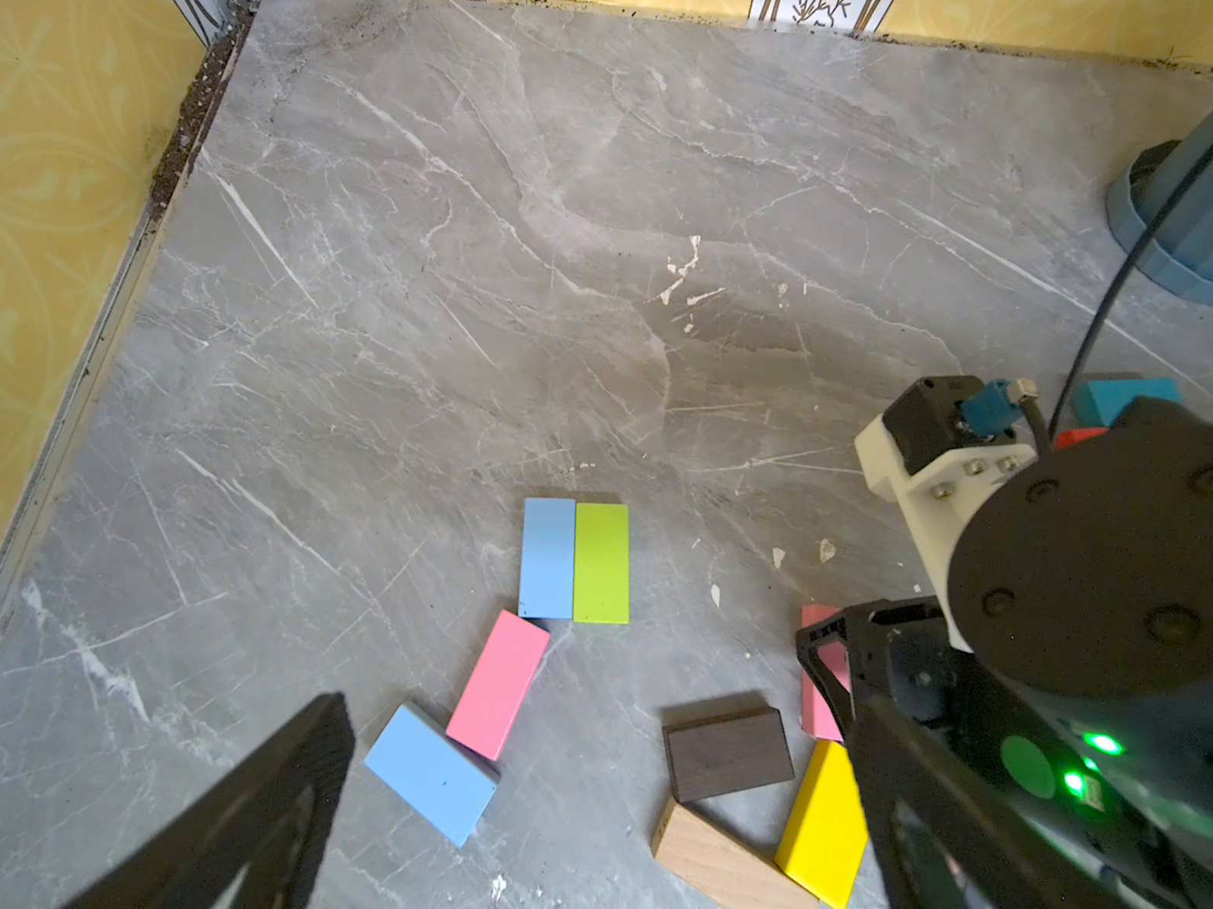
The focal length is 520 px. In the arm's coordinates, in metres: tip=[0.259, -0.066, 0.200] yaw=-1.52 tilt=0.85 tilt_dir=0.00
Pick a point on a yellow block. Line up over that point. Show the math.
Yellow block: pixel (825, 837)
Going straight down, the gripper lands at: (571, 676)
Error right in the image ≈ 0.121 m
Error up in the image ≈ -0.066 m
Image right, in the arm's axes = (cos(yaw), sin(yaw)) = (cos(-1.52), sin(-1.52)) = (0.051, -0.999)
Image up, in the arm's axes = (-sin(yaw), cos(yaw)) = (0.999, 0.051)
Move = error right * image right + error up * image up = 0.121 * (0.051, -0.999) + (-0.066) * (0.999, 0.051) = (-0.060, -0.124) m
Goal = tip + move = (0.259, -0.066) + (-0.060, -0.124) = (0.199, -0.190) m
Distance to move = sqrt((-0.060)^2 + (-0.124)^2) = 0.138 m
Lined up before the move (within 0.02 m)? 0.138 >= 0.02, so no
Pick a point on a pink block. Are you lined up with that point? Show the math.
Pink block: pixel (518, 641)
Going straight down, the gripper lands at: (571, 676)
Error right in the image ≈ -0.028 m
Error up in the image ≈ 0.016 m
Image right, in the arm's axes = (cos(yaw), sin(yaw)) = (cos(-1.52), sin(-1.52)) = (0.051, -0.999)
Image up, in the arm's axes = (-sin(yaw), cos(yaw)) = (0.999, 0.051)
Move = error right * image right + error up * image up = -0.028 * (0.051, -0.999) + 0.016 * (0.999, 0.051) = (0.015, 0.029) m
Goal = tip + move = (0.259, -0.066) + (0.015, 0.029) = (0.274, -0.037) m
Distance to move = sqrt(0.015^2 + 0.029^2) = 0.033 m
Lined up (within 0.02 m)? 0.033 >= 0.02, so no
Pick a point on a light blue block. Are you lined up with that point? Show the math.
Light blue block: pixel (441, 779)
Going straight down, the gripper lands at: (571, 676)
Error right in the image ≈ -0.062 m
Error up in the image ≈ -0.041 m
Image right, in the arm's axes = (cos(yaw), sin(yaw)) = (cos(-1.52), sin(-1.52)) = (0.051, -0.999)
Image up, in the arm's axes = (-sin(yaw), cos(yaw)) = (0.999, 0.051)
Move = error right * image right + error up * image up = -0.062 * (0.051, -0.999) + (-0.041) * (0.999, 0.051) = (-0.044, 0.060) m
Goal = tip + move = (0.259, -0.066) + (-0.044, 0.060) = (0.215, -0.006) m
Distance to move = sqrt((-0.044)^2 + 0.060^2) = 0.074 m
Lined up (within 0.02 m)? 0.074 >= 0.02, so no
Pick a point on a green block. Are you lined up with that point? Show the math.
Green block: pixel (599, 584)
Going straight down, the gripper lands at: (571, 676)
Error right in the image ≈ 0.014 m
Error up in the image ≈ 0.043 m
Image right, in the arm's axes = (cos(yaw), sin(yaw)) = (cos(-1.52), sin(-1.52)) = (0.051, -0.999)
Image up, in the arm's axes = (-sin(yaw), cos(yaw)) = (0.999, 0.051)
Move = error right * image right + error up * image up = 0.014 * (0.051, -0.999) + 0.043 * (0.999, 0.051) = (0.044, -0.012) m
Goal = tip + move = (0.259, -0.066) + (0.044, -0.012) = (0.303, -0.078) m
Distance to move = sqrt(0.044^2 + (-0.012)^2) = 0.046 m
Lined up (within 0.02 m)? 0.046 >= 0.02, so no
